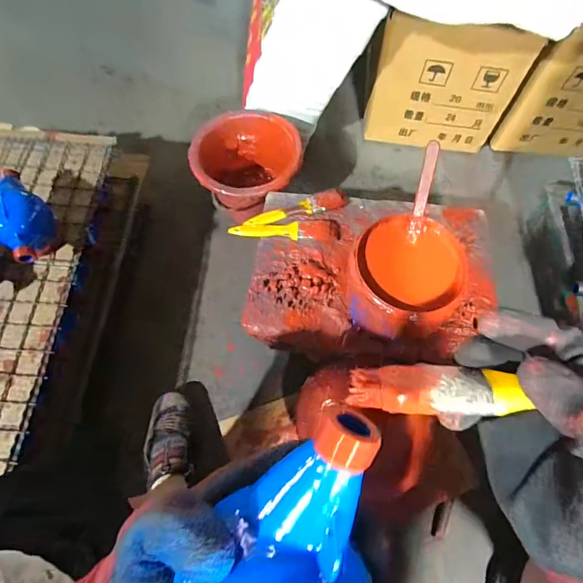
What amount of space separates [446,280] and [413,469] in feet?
1.142

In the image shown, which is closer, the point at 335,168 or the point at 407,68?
the point at 407,68

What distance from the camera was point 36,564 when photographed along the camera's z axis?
233mm

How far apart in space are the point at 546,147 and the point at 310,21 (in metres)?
0.654

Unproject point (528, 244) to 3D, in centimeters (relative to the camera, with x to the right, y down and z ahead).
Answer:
(54.2, -10.6, 85.5)

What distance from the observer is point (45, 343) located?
0.552m

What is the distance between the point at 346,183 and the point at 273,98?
0.784 ft

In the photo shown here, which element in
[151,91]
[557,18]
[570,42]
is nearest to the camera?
[557,18]

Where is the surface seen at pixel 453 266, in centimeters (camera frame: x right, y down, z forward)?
(20.6, -3.2, 47.8)

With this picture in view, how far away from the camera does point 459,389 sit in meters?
0.179

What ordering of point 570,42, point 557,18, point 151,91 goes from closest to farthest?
point 557,18 < point 570,42 < point 151,91

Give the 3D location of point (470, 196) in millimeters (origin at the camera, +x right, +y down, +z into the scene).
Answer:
(425, -224, 891)

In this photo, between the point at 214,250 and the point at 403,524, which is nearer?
the point at 403,524

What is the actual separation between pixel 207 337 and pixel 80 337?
8.55 inches

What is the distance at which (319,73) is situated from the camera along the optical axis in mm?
740

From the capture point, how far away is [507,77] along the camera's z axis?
75.5 cm

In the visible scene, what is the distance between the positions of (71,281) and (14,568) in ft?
1.447

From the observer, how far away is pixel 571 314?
0.656 meters

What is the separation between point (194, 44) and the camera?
1030mm

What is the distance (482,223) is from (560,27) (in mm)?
289

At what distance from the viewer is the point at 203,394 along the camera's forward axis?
0.713m

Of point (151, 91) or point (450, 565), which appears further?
point (151, 91)

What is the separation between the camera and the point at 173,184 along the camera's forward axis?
0.901 m
